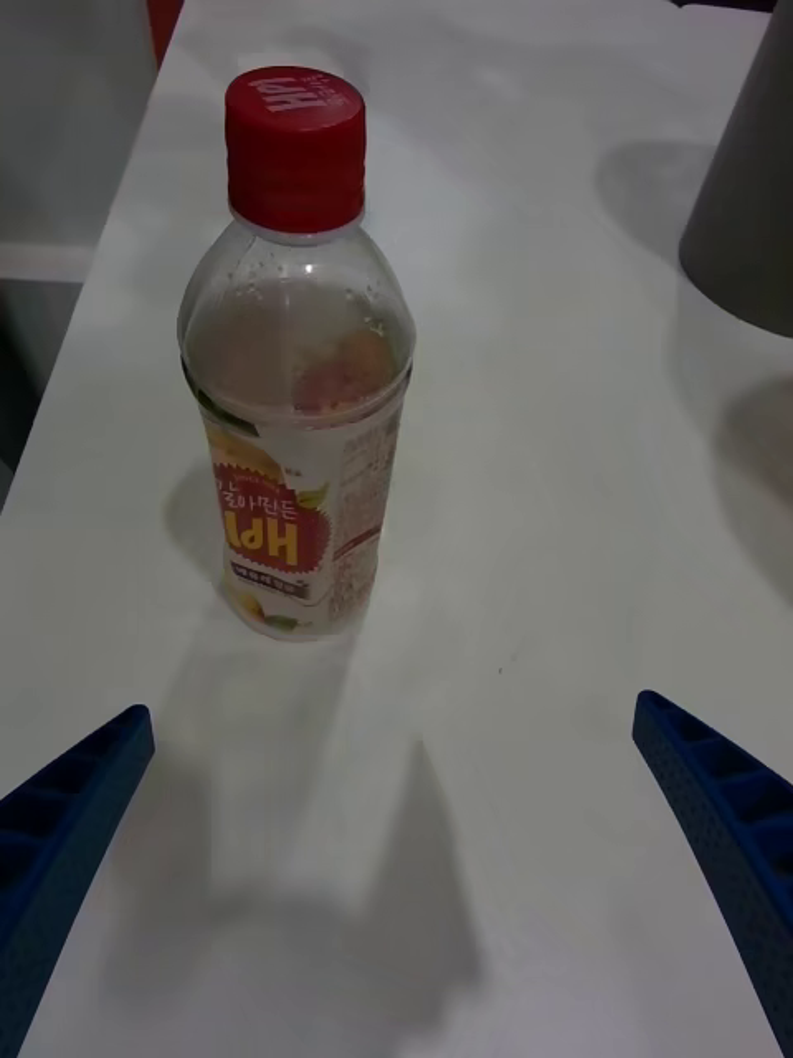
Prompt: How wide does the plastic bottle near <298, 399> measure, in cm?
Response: 6.2

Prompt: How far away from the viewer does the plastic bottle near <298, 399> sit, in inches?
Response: 6.4

